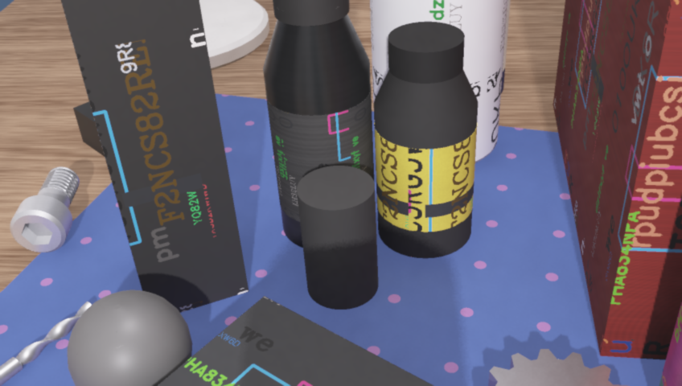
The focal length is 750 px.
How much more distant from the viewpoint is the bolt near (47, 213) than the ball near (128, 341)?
0.09 m.
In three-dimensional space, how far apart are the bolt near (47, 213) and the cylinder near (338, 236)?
0.14 m.
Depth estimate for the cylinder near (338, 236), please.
0.29 m.
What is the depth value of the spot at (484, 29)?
0.34 m.
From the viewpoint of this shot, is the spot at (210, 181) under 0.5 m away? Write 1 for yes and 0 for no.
1
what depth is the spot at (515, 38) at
0.52 m.
